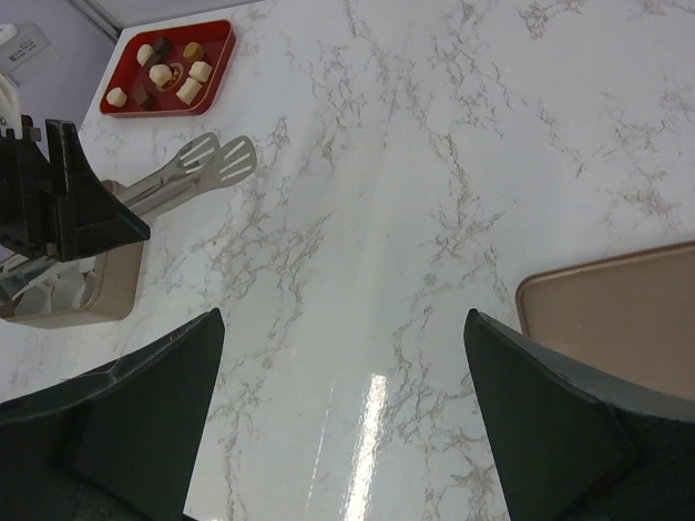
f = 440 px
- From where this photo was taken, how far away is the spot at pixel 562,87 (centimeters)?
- It's roughly 43.9 centimeters from the lens.
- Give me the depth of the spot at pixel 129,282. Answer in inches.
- Roughly 22.4 inches from the viewpoint.
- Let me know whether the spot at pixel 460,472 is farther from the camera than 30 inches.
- no
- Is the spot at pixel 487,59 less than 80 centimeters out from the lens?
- yes
